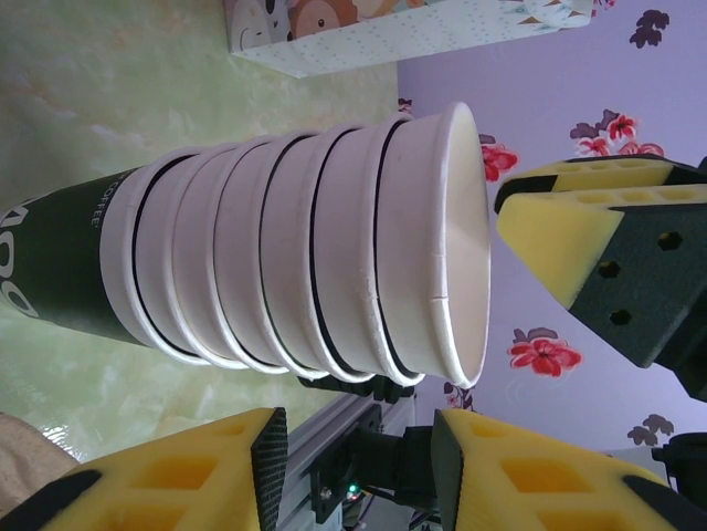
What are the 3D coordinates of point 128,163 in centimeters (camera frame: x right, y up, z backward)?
(-13.8, 6.3, -26.5)

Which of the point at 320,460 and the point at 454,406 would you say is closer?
the point at 320,460

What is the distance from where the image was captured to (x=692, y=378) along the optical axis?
14.6 centimetres

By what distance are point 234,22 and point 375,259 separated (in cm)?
32.4

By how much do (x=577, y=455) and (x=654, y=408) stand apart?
0.810 meters

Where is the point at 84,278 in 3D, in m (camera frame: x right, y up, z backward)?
(-0.092, -0.004, -0.148)

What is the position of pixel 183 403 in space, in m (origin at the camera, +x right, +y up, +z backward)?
(-0.120, -0.098, -0.306)

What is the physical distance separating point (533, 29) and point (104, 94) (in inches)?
12.51

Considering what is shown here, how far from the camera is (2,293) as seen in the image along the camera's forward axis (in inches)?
7.50

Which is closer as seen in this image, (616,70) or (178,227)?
(178,227)

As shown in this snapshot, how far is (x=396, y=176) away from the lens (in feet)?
0.334

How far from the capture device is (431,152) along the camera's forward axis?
100 mm

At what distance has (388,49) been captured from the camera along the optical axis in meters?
0.356

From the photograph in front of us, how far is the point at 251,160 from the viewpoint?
12.4 centimetres

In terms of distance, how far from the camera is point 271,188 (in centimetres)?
11.5

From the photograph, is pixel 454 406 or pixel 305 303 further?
pixel 454 406

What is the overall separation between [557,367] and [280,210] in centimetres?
77.2

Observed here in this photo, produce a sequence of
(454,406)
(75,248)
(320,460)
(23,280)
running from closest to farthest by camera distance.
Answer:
(75,248), (23,280), (320,460), (454,406)

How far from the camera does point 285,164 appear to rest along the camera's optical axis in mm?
117

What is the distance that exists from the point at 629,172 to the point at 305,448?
411 millimetres

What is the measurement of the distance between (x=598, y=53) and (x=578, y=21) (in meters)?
0.460

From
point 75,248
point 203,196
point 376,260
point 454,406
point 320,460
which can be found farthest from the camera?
point 454,406

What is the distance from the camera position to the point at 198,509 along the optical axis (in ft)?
0.180
